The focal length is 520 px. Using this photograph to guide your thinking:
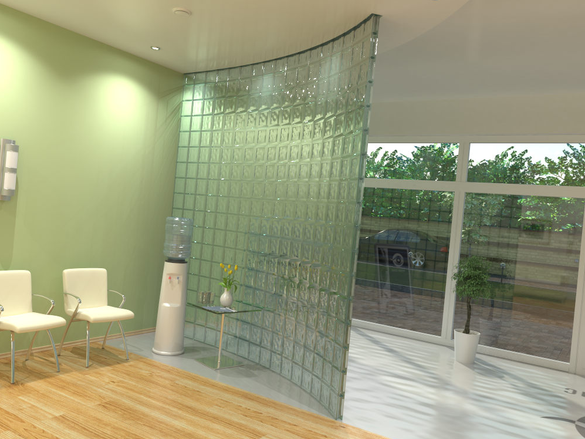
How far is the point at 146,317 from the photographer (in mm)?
6579

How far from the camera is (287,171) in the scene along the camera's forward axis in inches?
215

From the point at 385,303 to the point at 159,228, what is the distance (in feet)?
11.7

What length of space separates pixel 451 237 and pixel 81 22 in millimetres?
5377

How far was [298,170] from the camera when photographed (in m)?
5.32

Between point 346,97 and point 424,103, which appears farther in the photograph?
point 424,103

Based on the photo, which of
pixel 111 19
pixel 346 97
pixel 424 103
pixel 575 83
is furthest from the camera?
pixel 424 103

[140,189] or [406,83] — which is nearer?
[140,189]

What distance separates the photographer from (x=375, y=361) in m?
6.20

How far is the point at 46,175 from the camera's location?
5.32m

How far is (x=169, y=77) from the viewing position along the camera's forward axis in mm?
6576

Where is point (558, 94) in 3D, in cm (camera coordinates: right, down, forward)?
(340, -159, 664)

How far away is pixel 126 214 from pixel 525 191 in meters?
5.13

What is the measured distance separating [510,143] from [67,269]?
5764 mm

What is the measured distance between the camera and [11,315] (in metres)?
4.89

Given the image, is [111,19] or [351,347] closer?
[111,19]

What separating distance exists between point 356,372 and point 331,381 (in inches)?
51.7

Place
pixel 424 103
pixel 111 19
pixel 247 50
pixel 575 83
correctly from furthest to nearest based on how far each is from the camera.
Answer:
pixel 424 103 > pixel 575 83 > pixel 247 50 > pixel 111 19

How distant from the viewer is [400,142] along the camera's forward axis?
26.0ft

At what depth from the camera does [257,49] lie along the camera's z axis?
547 cm

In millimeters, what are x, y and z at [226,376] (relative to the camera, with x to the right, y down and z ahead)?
(-657, 1555, 5157)

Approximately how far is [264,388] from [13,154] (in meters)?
3.22

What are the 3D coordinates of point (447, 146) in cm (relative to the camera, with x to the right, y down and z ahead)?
(224, -106, 753)
